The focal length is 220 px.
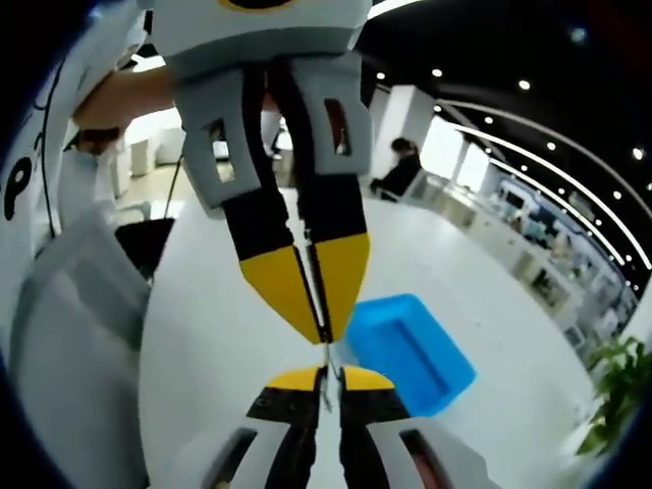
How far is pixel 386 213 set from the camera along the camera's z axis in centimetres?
81.2

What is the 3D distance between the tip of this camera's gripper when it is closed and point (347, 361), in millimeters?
161

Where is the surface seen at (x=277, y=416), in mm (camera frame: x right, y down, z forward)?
(-18, 55, 60)

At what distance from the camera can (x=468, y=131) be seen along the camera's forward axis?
10.417 ft

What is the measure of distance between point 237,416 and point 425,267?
0.532 m

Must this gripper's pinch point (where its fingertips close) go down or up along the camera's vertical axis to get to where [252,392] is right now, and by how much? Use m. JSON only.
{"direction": "down", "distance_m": 0.087}

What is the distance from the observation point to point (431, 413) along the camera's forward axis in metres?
0.175

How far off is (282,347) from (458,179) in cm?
488.4

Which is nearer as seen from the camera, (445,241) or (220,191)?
(220,191)

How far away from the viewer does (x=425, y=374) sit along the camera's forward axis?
266mm

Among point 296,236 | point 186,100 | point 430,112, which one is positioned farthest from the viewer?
point 430,112

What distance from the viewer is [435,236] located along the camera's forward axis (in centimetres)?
76.4

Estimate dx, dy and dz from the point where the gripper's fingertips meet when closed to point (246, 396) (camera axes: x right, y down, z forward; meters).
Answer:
(-0.095, 0.090, 0.065)

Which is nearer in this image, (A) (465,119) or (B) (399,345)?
(B) (399,345)

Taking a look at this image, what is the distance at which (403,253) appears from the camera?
1.866 ft

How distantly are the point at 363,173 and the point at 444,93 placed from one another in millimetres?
4173

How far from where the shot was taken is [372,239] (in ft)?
1.916

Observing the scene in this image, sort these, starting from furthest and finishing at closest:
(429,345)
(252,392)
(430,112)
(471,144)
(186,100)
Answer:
1. (471,144)
2. (430,112)
3. (429,345)
4. (252,392)
5. (186,100)

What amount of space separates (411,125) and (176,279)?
141.21 inches

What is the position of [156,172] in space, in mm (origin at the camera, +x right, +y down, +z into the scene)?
(-2737, -1372, 2402)

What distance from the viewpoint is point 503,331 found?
0.388 meters

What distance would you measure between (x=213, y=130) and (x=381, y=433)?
0.129 metres

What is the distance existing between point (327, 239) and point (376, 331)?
27.4cm

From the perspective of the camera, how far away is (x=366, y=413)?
64mm

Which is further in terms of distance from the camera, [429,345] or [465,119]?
[465,119]

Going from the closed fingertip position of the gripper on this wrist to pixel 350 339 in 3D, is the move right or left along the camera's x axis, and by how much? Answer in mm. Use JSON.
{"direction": "right", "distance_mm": 27}

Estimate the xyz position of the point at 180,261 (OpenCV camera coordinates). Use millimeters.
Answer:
(-270, 4, 328)
